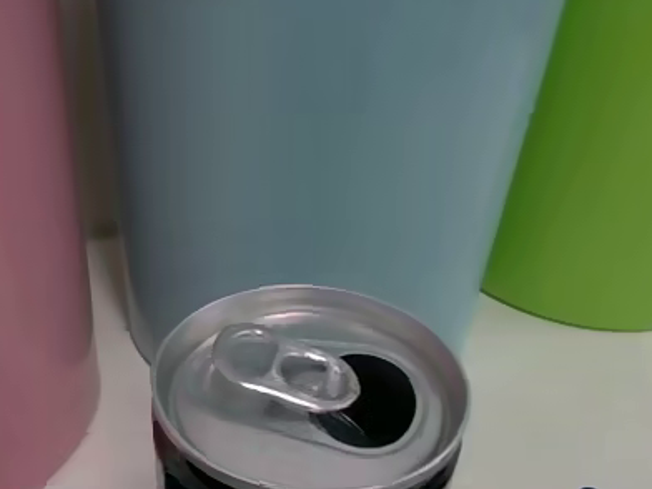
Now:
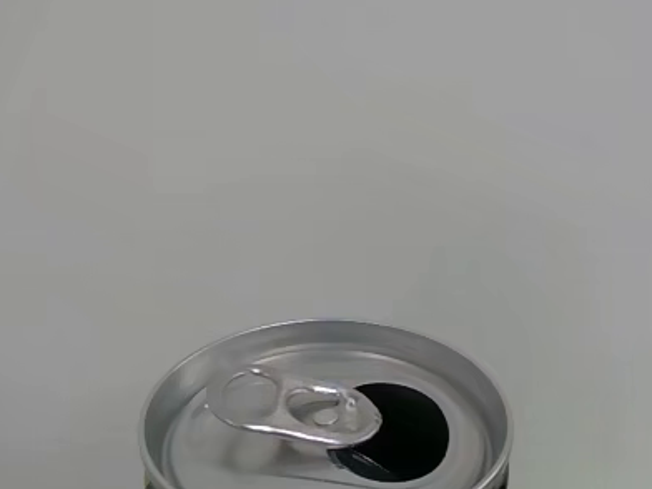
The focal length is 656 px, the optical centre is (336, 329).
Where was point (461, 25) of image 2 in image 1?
out of view
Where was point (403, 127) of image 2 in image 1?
out of view
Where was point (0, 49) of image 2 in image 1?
out of view
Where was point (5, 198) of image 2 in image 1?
out of view
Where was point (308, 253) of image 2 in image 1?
out of view
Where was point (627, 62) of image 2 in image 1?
out of view
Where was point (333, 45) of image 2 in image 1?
out of view
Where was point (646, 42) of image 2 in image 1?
out of view
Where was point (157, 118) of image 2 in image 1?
out of view
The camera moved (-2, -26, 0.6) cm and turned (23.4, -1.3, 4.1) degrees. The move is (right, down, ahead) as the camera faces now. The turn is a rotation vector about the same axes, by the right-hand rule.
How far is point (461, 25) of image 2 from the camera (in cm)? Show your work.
Same point in image 1: out of view, so can't triangulate
Estimated depth: about 28.8 cm
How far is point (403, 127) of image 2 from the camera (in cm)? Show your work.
Same point in image 1: out of view, so can't triangulate
Estimated depth: about 28.4 cm
